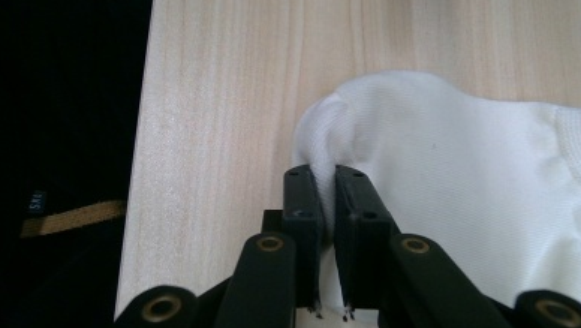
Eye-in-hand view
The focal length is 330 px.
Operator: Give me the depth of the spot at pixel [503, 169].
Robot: roughly 0.126 m
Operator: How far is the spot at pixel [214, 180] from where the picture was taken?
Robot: roughly 0.117 m
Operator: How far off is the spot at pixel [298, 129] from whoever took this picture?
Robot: roughly 0.123 m
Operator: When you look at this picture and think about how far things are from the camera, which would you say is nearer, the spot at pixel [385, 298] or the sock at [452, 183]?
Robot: the spot at pixel [385, 298]
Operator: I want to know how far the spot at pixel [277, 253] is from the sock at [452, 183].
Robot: roughly 0.088 m
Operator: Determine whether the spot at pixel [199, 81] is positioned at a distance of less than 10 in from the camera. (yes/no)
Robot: yes
